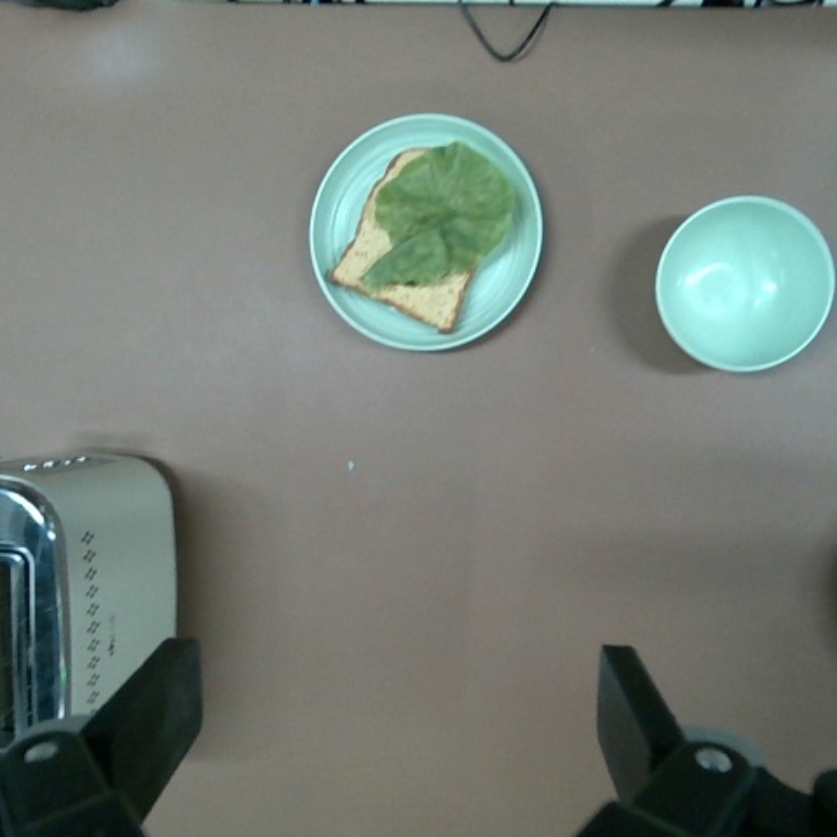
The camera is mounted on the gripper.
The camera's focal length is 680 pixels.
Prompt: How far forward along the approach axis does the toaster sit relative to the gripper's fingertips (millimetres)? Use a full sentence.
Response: The toaster lies ahead of the gripper tips, along the gripper axis, by 285 mm.

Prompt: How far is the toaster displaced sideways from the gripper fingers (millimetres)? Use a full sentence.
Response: Lining my fingers up with the toaster takes a sideways move of 266 mm left.

